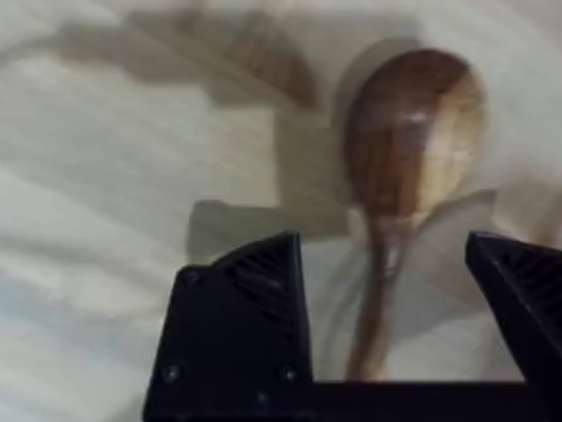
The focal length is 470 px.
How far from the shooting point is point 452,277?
0.874 ft

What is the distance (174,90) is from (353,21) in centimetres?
9.2

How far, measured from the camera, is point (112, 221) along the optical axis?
0.765 feet

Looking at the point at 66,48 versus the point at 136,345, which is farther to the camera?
the point at 136,345

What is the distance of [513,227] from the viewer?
0.265 m

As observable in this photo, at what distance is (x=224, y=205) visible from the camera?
0.239 metres

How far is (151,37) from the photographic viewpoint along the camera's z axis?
21.7 centimetres

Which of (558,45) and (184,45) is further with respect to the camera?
(558,45)

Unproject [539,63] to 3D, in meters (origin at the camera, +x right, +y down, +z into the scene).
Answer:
(0.134, -0.076, 0.245)

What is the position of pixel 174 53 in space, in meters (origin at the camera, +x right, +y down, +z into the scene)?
(-0.050, -0.074, 0.220)

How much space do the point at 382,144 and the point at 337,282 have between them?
0.079 meters

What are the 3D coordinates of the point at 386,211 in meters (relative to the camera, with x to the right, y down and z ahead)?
(0.055, 0.000, 0.246)

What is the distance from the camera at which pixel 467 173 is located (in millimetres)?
251

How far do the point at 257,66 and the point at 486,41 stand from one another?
11.7 cm

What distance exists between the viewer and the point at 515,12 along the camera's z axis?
0.779 feet

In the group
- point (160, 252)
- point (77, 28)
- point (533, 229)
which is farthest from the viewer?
point (533, 229)

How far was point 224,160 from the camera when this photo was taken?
23.4 centimetres

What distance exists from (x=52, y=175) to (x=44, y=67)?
50 mm

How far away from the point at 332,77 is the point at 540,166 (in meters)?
0.127

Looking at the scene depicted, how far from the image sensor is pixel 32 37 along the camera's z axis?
0.690 ft

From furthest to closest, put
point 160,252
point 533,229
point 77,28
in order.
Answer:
point 533,229 > point 160,252 > point 77,28

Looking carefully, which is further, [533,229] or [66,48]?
[533,229]

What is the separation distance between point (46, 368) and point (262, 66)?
0.630 ft
